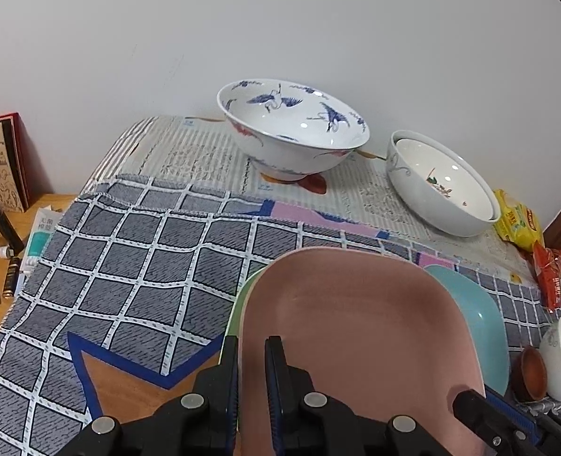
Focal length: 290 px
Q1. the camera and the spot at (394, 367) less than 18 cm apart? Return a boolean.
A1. True

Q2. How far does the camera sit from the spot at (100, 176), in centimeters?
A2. 28.6

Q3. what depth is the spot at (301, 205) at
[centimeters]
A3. 32.4

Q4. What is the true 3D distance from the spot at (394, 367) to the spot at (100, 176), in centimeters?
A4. 34.2

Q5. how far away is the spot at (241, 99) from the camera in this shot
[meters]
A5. 0.349

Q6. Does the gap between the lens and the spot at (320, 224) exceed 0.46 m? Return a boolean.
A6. False

